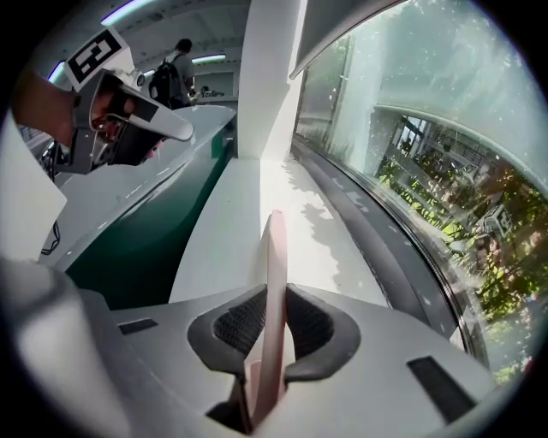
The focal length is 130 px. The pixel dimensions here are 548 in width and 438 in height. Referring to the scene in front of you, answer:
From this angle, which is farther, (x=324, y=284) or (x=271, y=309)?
(x=324, y=284)

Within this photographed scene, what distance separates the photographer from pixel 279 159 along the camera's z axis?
502 mm

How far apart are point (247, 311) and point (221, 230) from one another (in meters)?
0.15

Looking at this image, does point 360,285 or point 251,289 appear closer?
point 251,289

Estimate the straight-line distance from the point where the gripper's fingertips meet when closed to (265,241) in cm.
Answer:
9.0

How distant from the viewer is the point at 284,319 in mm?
95

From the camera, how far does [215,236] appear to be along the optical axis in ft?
0.62

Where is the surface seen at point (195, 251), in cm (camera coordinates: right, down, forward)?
(-11.5, 4.5, 16.4)

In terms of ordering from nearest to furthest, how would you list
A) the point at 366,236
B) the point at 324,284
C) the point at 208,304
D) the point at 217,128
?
1. the point at 208,304
2. the point at 324,284
3. the point at 366,236
4. the point at 217,128

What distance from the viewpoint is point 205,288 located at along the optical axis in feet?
0.43

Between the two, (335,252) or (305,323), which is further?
(335,252)

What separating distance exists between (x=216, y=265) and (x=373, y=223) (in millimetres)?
245

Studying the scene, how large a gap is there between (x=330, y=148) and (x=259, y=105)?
1.458 ft

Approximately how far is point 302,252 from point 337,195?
0.16 m

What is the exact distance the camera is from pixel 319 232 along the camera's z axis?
0.22m

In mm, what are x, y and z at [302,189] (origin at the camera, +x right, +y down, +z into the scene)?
(70, -82, 337)

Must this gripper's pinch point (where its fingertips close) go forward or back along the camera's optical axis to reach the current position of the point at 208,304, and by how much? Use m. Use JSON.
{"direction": "back", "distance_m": 0.042}

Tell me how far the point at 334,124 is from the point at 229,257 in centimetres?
79.7

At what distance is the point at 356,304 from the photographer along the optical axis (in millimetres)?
62

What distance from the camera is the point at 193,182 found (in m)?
0.21

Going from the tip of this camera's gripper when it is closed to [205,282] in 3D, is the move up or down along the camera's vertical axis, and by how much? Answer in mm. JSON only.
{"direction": "down", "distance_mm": 22}

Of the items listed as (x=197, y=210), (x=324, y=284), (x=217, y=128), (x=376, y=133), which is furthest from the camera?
(x=376, y=133)

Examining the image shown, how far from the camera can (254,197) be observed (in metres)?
0.28

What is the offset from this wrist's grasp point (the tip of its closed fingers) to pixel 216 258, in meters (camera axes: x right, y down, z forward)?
(-0.074, -0.001, 0.056)

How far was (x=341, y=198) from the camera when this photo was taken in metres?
0.26

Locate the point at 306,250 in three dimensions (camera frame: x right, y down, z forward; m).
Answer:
(0.045, 0.046, 0.191)

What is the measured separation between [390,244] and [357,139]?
1.763ft
